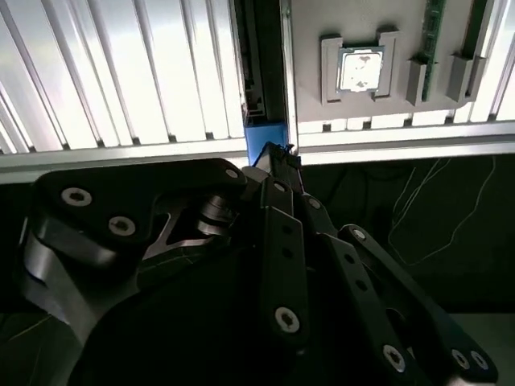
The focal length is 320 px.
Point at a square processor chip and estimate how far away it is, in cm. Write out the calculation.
Location: (360, 64)
Opposite edges: (360, 47), (360, 92)
Span in the image = 92 − 47 = 45 px
Real span ≈ 3.6 cm
Distance = focal length × real span / span in the image = 320 × 3.6 / 45 = 25.6 cm
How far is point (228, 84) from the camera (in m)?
0.300
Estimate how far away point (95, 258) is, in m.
0.068
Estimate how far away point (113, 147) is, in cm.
33.9
